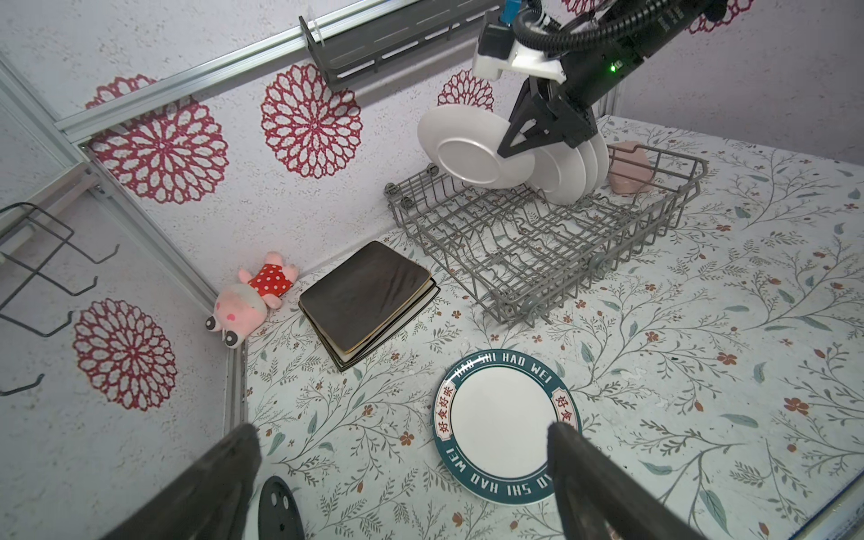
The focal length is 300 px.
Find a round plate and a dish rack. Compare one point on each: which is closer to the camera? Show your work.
Round plate: pixel (502, 396), depth ≈ 40.8 cm
Dish rack: pixel (523, 250), depth ≈ 59.8 cm
Compare the depths: 40.8 < 59.8
Answer: round plate
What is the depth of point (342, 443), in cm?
43.8
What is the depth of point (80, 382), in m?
0.366
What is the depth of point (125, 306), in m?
0.486
